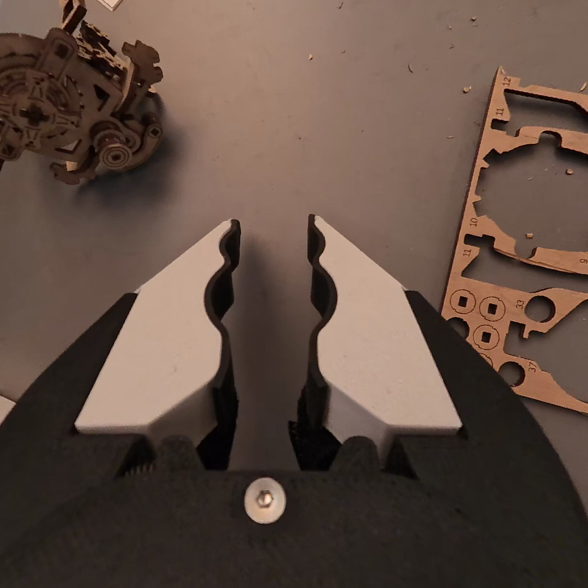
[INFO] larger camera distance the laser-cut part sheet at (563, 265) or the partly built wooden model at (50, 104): laser-cut part sheet
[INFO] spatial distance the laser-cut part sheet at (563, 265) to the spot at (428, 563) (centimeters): 14.8
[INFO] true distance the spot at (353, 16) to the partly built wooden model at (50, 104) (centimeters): 14.0
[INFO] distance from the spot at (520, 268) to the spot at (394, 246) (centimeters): 5.3
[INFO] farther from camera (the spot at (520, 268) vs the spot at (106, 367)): spot at (520, 268)
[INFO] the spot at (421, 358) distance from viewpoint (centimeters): 7.9
